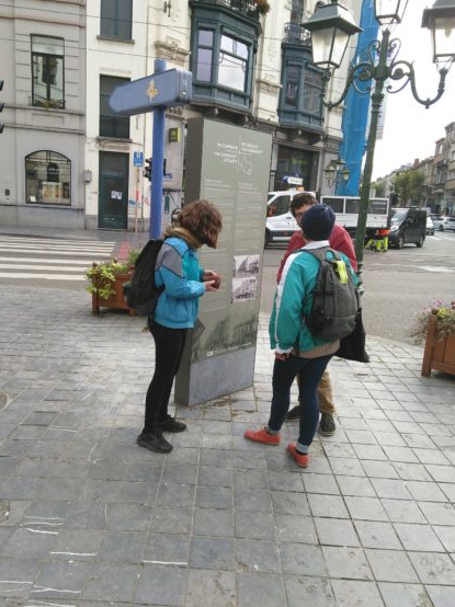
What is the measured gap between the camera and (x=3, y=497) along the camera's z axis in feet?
9.23

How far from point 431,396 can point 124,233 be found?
57.7 feet

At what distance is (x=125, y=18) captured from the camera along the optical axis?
2007cm

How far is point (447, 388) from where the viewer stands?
16.2ft

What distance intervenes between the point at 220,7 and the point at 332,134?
1100cm

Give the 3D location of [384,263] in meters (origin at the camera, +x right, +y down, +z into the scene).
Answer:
(5.49, -1.40, 16.45)

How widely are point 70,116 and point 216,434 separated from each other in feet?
65.4

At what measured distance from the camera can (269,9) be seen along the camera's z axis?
23687 mm

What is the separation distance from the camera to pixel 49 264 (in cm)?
1128

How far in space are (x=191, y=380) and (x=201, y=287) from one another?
1.19 meters

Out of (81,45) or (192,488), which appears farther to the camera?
(81,45)

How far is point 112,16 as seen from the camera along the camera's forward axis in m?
20.0

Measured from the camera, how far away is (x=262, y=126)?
2574 cm

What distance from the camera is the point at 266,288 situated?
1061cm

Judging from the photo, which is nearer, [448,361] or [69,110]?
[448,361]

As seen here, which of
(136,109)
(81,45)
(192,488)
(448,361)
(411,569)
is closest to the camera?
(411,569)

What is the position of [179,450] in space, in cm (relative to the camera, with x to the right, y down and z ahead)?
(-35, 107, 343)

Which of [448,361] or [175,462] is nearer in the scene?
[175,462]

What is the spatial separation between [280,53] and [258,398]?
85.5 ft

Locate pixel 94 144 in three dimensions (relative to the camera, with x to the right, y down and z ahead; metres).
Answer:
(-5.85, -7.03, 20.59)

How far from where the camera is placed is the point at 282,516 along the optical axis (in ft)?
9.25

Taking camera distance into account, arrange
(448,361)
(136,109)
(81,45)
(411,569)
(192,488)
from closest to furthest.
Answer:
(411,569)
(192,488)
(448,361)
(136,109)
(81,45)

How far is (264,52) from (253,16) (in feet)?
7.01
